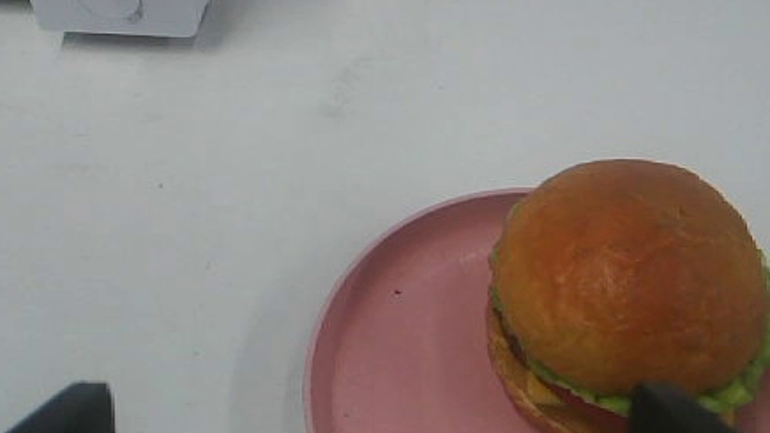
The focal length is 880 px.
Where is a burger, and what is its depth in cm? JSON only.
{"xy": [631, 306], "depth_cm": 29.4}
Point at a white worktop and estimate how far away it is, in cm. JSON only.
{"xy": [163, 232], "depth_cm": 44.1}
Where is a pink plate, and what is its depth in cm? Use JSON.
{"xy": [410, 423], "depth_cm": 37.1}
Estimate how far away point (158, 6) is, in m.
0.498
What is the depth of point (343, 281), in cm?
38.5
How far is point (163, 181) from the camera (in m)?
0.464
